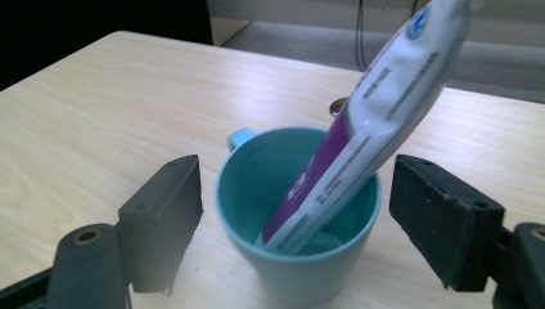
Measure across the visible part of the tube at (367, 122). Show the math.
Actual span ≈ 3.0 cm
Endpoints: (345, 107), (400, 144)
Span in the image = √((400 − 345)² + (144 − 107)²) = 66 px
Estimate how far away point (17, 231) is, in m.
0.27
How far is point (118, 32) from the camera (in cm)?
60.6
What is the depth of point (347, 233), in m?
0.20
